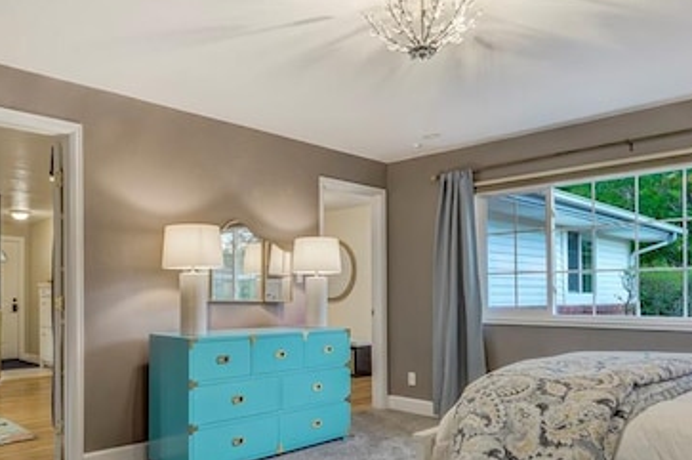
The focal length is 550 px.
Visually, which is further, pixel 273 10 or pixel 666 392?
pixel 273 10

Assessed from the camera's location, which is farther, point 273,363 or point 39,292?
point 39,292

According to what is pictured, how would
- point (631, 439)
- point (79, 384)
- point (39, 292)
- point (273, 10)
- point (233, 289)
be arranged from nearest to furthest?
point (631, 439)
point (273, 10)
point (79, 384)
point (233, 289)
point (39, 292)

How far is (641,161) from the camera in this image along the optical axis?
411cm

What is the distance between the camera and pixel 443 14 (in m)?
2.68

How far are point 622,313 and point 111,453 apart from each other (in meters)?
3.69

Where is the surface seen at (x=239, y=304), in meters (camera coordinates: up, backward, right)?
(-0.58, -4.12, -0.83)

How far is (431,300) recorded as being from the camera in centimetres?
501

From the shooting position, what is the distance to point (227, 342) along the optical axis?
3264mm

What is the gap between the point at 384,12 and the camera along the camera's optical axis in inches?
105

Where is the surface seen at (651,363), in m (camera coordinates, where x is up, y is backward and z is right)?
(-0.54, -2.26, 1.19)

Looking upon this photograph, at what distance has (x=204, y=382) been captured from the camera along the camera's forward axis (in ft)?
10.2

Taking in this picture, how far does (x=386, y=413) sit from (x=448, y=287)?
130 centimetres

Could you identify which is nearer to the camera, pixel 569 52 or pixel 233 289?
pixel 569 52

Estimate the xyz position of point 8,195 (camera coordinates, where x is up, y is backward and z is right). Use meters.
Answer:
(0.42, -6.51, -4.17)

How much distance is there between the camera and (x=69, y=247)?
3200 mm

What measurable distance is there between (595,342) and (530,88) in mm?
1901

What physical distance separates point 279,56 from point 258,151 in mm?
1387

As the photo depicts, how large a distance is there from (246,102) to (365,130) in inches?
42.6

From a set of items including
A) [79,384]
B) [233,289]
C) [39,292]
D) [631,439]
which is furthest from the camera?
[39,292]

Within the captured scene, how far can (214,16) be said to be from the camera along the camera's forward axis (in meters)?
2.62

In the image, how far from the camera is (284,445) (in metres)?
3.53

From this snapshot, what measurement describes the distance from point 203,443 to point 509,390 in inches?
74.0
